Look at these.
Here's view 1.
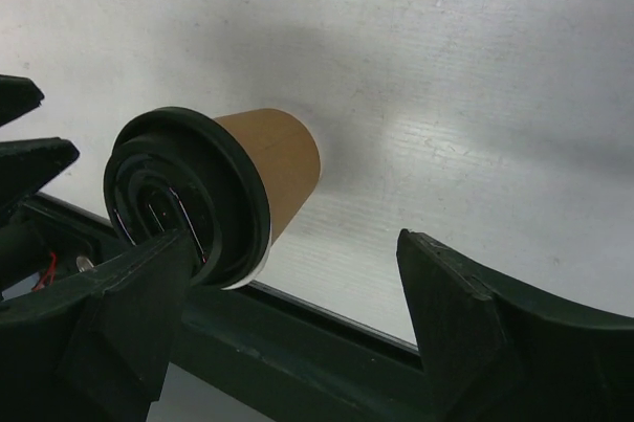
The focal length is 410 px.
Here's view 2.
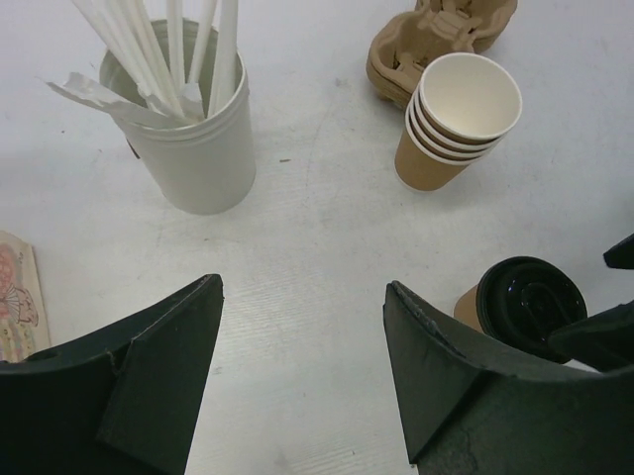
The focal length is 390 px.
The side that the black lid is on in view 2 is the right.
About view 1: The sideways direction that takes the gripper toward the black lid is left.
